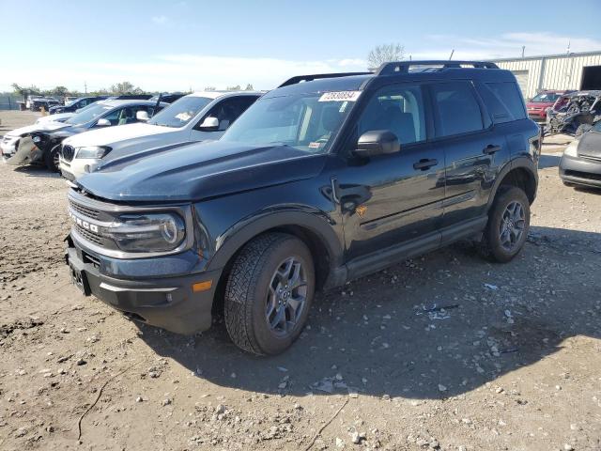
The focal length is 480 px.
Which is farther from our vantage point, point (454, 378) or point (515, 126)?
point (515, 126)

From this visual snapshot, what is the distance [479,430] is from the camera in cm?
270

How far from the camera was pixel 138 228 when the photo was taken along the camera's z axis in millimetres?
2881

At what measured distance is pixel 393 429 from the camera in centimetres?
272

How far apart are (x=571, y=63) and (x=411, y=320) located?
37802mm

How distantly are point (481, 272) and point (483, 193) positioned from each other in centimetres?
86

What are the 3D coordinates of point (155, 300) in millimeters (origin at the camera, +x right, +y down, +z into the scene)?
(-870, 448, 2865)

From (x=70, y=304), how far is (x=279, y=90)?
2747 mm

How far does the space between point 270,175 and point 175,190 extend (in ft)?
2.14

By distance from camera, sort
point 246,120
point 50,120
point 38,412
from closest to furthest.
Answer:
1. point 38,412
2. point 246,120
3. point 50,120

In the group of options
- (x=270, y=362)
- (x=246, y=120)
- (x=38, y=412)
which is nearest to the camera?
(x=38, y=412)

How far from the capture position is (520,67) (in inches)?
1529

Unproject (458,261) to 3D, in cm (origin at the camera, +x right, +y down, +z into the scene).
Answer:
(176, 40, 531)

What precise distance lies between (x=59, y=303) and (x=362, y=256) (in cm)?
272

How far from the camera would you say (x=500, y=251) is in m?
5.09

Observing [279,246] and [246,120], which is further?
[246,120]

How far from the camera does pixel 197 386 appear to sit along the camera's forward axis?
3.13m

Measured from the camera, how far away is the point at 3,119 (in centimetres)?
3494

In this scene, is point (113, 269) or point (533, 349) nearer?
point (113, 269)

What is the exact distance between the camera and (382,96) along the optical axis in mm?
3965

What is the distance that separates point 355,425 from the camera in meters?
2.76

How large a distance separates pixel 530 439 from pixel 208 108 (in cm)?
686

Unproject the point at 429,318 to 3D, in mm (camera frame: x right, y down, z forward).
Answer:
(1087, 787, 4023)
